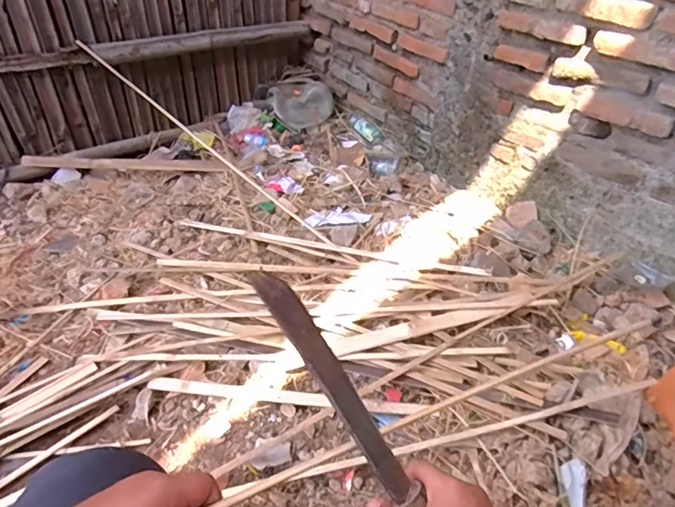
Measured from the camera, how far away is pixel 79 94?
148.5cm

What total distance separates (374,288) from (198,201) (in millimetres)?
632

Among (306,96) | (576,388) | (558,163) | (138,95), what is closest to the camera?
(576,388)

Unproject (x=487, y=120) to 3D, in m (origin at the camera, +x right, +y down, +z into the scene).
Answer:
(0.423, -0.374, 1.379)

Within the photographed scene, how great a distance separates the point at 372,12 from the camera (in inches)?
61.72

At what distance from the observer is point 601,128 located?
121.9 cm

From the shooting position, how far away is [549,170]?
1.304 m

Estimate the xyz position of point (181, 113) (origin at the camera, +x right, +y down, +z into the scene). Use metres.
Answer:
(-0.543, -0.488, 1.709)

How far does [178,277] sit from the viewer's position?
1.188m

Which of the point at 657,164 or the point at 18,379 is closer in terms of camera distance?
the point at 18,379

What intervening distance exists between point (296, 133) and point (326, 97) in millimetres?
197

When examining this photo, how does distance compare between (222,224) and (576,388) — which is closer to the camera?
(576,388)

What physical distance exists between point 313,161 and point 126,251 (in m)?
0.642

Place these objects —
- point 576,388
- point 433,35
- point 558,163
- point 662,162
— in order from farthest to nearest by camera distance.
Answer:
1. point 433,35
2. point 558,163
3. point 662,162
4. point 576,388

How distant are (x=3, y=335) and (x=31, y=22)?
2.745 feet

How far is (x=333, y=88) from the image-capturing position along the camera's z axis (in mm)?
1848

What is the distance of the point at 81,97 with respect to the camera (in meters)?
1.494

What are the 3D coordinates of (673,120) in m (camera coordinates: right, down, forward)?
(0.754, -0.299, 1.102)

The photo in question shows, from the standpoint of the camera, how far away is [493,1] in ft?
4.077

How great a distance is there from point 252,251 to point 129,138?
2.244 feet

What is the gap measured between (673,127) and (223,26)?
135.5 cm

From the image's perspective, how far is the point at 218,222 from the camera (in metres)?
1.384
